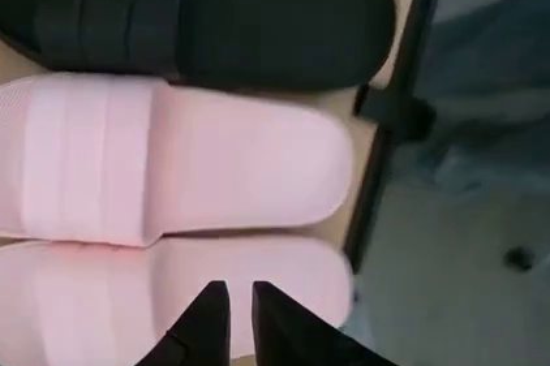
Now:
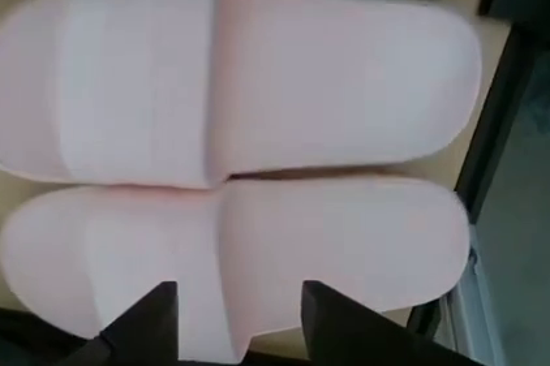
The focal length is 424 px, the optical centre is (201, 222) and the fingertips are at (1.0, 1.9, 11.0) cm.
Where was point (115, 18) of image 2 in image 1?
[73, 109]
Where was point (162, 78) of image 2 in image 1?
[109, 156]
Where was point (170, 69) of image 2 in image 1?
[116, 150]
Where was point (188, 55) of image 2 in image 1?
[131, 139]
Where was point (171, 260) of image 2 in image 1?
[110, 305]
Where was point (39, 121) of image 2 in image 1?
[1, 186]
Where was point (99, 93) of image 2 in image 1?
[57, 165]
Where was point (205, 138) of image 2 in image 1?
[143, 204]
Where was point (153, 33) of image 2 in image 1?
[103, 121]
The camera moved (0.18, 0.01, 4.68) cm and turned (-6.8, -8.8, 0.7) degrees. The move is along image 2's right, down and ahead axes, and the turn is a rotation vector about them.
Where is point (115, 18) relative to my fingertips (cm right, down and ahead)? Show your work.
In image 1: (73, 109)
Lens distortion: small
With the camera's turn undone = (73, 109) rotated by (6.8, 8.8, -0.7) degrees = (136, 59)
Shift in y = 59 - 18 = 41 px
Pixels from centre = 59 - 222 = -163 px
Depth = (focal length * move down - pixels from centre * move ahead) / shift = (424 * 0.01 - (-163) * 4.68) / 41 = (4.24 - (-762.84)) / 41 = 767.08 / 41 = 18.7 cm
Right of the camera = (x - centre x) * depth / focal length = (115 - 201) * 18.7 / 424 = -3.8 cm
Down from the camera = (y - centre y) * depth / focal length = (18 - 222) * 18.7 / 424 = -9.0 cm
Offset = (right, down, depth) - fingertips = (-3.8, -9.0, 18.7) - (1.0, 1.9, 11.0) = (-4.8, -10.9, 7.7) cm
Between the fingers? no
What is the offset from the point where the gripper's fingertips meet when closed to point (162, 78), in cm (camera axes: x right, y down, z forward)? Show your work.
In image 1: (109, 156)
Lens distortion: small
With the camera's turn undone = (109, 156) rotated by (6.8, 8.8, -0.7) degrees = (173, 106)
Shift in y = 106 - 78 = 28 px
Pixels from centre = 106 - 222 = -116 px
Depth = (focal length * move down - pixels from centre * move ahead) / shift = (424 * 0.01 - (-116) * 4.68) / 28 = (4.24 - (-542.88)) / 28 = 547.12 / 28 = 19.5 cm
Right of the camera = (x - centre x) * depth / focal length = (162 - 201) * 19.5 / 424 = -1.8 cm
Down from the camera = (y - centre y) * depth / focal length = (78 - 222) * 19.5 / 424 = -6.6 cm
Offset = (right, down, depth) - fingertips = (-1.8, -6.6, 19.5) - (1.0, 1.9, 11.0) = (-2.8, -8.5, 8.5) cm
Between the fingers? no
